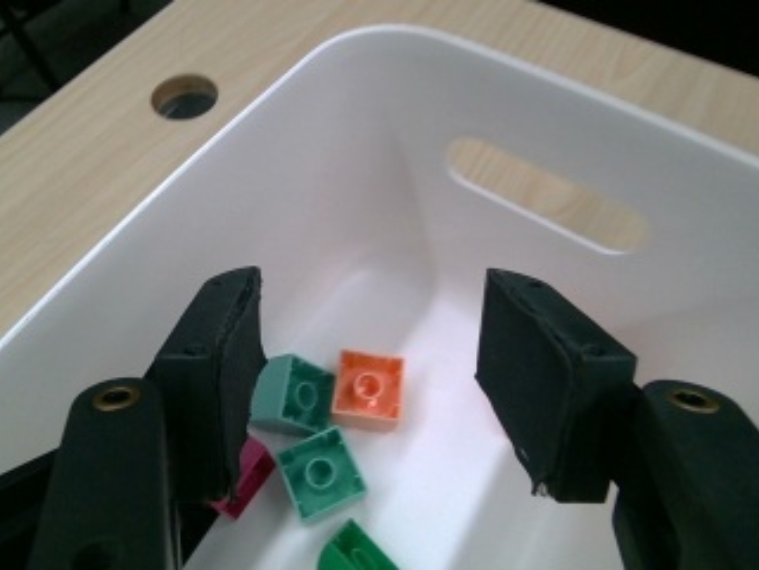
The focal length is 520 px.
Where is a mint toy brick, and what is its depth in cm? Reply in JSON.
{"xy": [323, 480], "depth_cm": 22.6}
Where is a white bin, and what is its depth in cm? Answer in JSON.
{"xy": [323, 195], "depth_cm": 23.2}
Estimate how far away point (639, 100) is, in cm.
37.7
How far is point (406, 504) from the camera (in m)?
0.240
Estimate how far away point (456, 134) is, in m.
0.206
